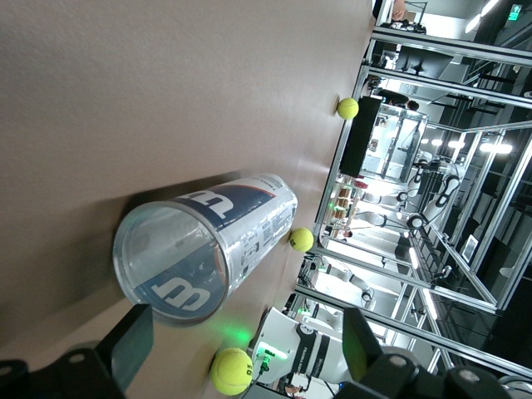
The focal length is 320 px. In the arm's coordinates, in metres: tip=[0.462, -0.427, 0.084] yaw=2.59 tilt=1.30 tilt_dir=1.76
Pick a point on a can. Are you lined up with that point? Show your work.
Can: at (185, 249)
Where the gripper would land, going straight down: (103, 266)
Gap right in the picture ≈ 0.050 m
Gap up in the picture ≈ -0.051 m (measured in the arm's xy plane; from this camera angle, the point appears above the landing spot)
Picture right, in the arm's axes = (cos(yaw), sin(yaw)) = (cos(2.59), sin(2.59)) = (-0.852, 0.524)
Picture up, in the arm's axes = (-sin(yaw), cos(yaw)) = (-0.524, -0.852)
Move = gap right × picture right + gap up × picture up = 0.050 × (-0.852, 0.524) + (-0.051) × (-0.524, -0.852) = (-0.016, 0.070) m
Target = tip + move = (0.462, -0.427) + (-0.016, 0.070) = (0.446, -0.357) m
Distance to move = √((-0.016)² + 0.070²) = 0.072 m
Lined up (within 0.02 m)? 0.072 ≥ 0.02, so no
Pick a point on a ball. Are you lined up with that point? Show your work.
Ball: at (231, 369)
Where the gripper would land, going straight down: (103, 266)
Gap right in the picture ≈ 0.034 m
Gap up in the picture ≈ -0.360 m
Picture right, in the arm's axes = (cos(yaw), sin(yaw)) = (cos(2.59), sin(2.59)) = (-0.852, 0.524)
Picture up, in the arm's axes = (-sin(yaw), cos(yaw)) = (-0.524, -0.852)
Move = gap right × picture right + gap up × picture up = 0.034 × (-0.852, 0.524) + (-0.360) × (-0.524, -0.852) = (0.160, 0.325) m
Target = tip + move = (0.462, -0.427) + (0.160, 0.325) = (0.622, -0.102) m
Distance to move = √(0.160² + 0.325²) = 0.362 m
Lined up (within 0.02 m)? 0.362 ≥ 0.02, so no
